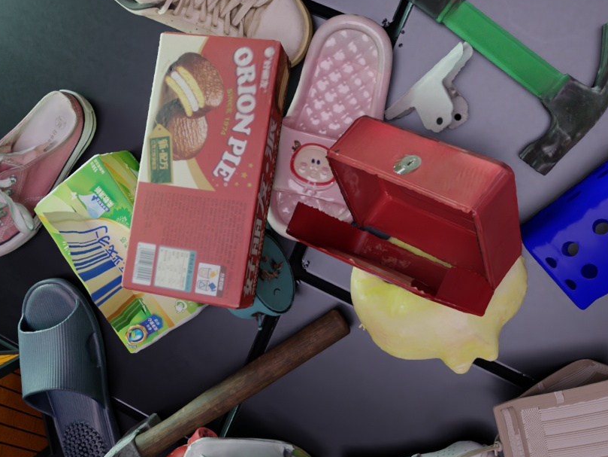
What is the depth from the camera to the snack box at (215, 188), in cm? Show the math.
Edges: (227, 36), (187, 300)
Actual size parallel to the image plane ~ 24.3 cm
Size in pixels = sqrt((227 - 187)**2 + (300 - 36)**2) = 267 px
Focal length ~ 690 px
Depth = focal length * actual size / size in pixels = 690 * 24.3 / 267 = 62.8 cm
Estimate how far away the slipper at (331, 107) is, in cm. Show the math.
Edges: (359, 15), (292, 239)
Actual size parallel to the image plane ~ 22.4 cm
Size in pixels = sqrt((359 - 292)**2 + (239 - 15)**2) = 234 px
Depth = focal length * actual size / size in pixels = 690 * 22.4 / 234 = 66.1 cm
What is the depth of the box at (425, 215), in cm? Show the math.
Edges: (326, 156), (521, 244)
Actual size parallel to the image plane ~ 18.5 cm
Size in pixels = sqrt((521 - 326)**2 + (244 - 156)**2) = 214 px
Depth = focal length * actual size / size in pixels = 690 * 18.5 / 214 = 59.6 cm
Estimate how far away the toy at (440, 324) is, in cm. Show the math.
Edges: (352, 301), (527, 288)
Actual size parallel to the image plane ~ 16.8 cm
Size in pixels = sqrt((527 - 352)**2 + (301 - 288)**2) = 175 px
Depth = focal length * actual size / size in pixels = 690 * 16.8 / 175 = 66.2 cm
